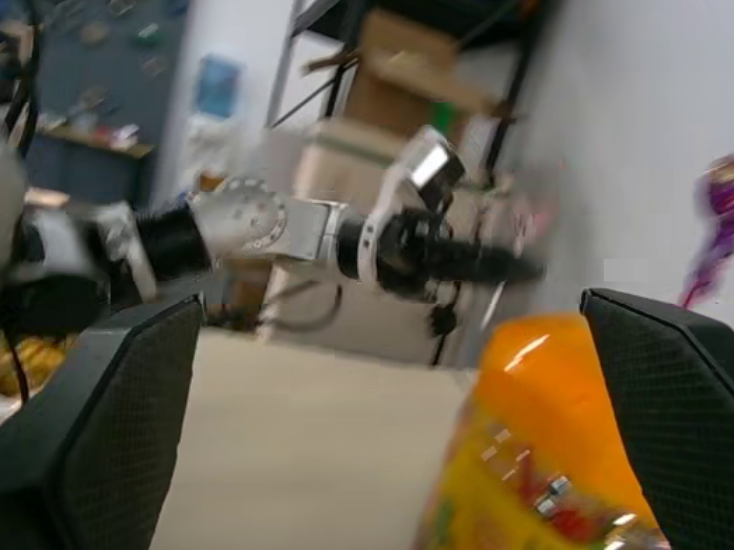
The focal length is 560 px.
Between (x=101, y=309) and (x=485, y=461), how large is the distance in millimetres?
270

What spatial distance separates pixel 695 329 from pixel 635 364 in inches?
0.53

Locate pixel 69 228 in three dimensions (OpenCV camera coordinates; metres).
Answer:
(-0.194, -0.030, 0.360)

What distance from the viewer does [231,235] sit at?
0.416m

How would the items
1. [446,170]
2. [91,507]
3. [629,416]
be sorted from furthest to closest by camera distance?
[446,170] > [629,416] > [91,507]

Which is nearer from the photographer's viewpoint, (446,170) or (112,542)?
(112,542)

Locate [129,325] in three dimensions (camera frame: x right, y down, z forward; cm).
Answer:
(-3.3, 0.7, 7.7)

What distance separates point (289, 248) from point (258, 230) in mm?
31

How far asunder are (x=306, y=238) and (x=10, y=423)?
38.9 centimetres

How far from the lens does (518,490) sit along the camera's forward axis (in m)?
0.221

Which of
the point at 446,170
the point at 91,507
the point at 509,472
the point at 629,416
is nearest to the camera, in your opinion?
the point at 91,507

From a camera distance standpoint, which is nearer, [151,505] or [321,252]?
[151,505]

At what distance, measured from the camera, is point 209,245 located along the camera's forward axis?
409 mm

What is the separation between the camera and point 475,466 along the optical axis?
24.5cm

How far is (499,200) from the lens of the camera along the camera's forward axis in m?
1.089

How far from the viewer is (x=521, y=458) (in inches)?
8.74

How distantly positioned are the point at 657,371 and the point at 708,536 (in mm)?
22

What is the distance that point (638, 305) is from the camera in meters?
0.086

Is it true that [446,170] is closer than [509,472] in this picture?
No

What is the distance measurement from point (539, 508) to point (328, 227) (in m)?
0.284

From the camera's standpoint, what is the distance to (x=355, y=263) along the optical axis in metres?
0.436

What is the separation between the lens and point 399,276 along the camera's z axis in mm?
425

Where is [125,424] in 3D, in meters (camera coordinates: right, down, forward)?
(-0.030, 0.019, 0.069)
